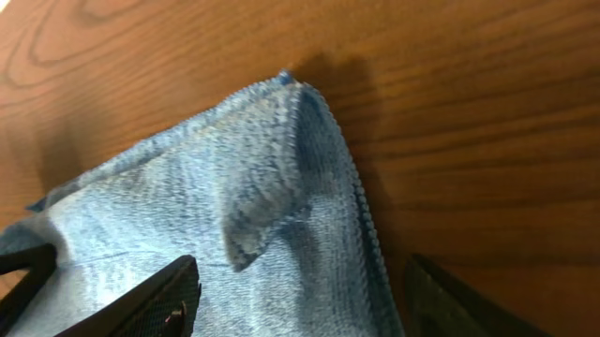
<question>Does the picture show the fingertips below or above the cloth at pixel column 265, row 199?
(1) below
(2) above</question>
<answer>(1) below</answer>
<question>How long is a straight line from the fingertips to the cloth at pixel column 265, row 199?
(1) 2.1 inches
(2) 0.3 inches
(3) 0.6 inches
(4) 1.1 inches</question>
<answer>(4) 1.1 inches</answer>
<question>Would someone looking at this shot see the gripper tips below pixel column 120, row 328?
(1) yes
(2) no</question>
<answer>(2) no</answer>
